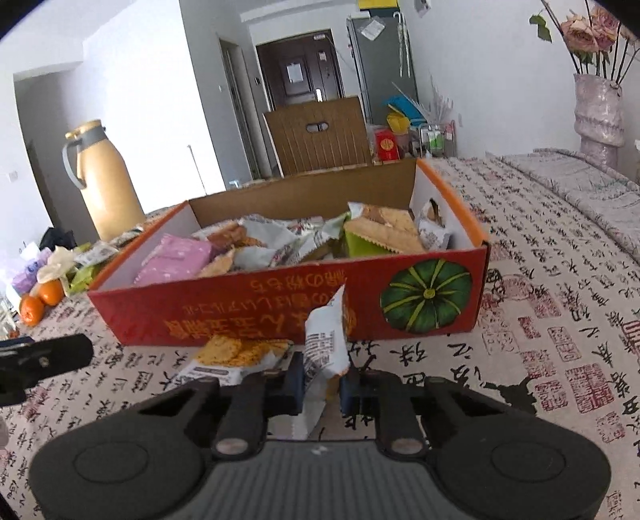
[INFO] the surface at (314, 143) observed depth: 108.2 centimetres.
[INFO] the surface at (404, 224) observed depth: 22.1 centimetres.
[INFO] the surface at (185, 373) observed depth: 16.3 centimetres.
[INFO] the surface at (417, 116) observed depth: 212.3 centimetres.
[INFO] the surface at (363, 65) observed depth: 226.3 centimetres.
[INFO] the surface at (331, 198) observed depth: 37.2 centimetres.
[INFO] the surface at (404, 224) → the surface at (363, 65) length: 295.3 centimetres.
